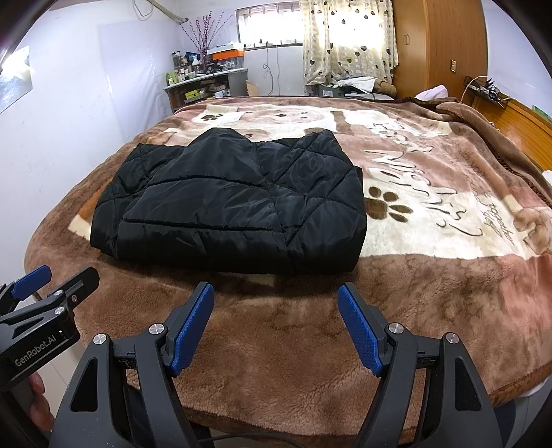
**Give the depth of pixel (x=220, y=323) relative to the camera.**
0.246 m

**Guess how far pixel (x=221, y=363) is from the lens.**
0.216 m

**Need depth of pixel (x=118, y=333) from the camera.**
0.210 m

**checking depth order, pixel (x=324, y=70) or pixel (x=242, y=327) nearer the camera?**
pixel (x=242, y=327)

**distance pixel (x=221, y=363) and pixel (x=242, y=327)**
0.055 m

**Hey, which is nearer the camera, pixel (x=152, y=110) or pixel (x=125, y=362)?**
pixel (x=125, y=362)

**what's the real distance pixel (x=220, y=323) to pixel (x=324, y=70)**
2.023 m

**How much distance lies between pixel (x=125, y=362) and pixel (x=118, y=333), point to point?**
0.232 m

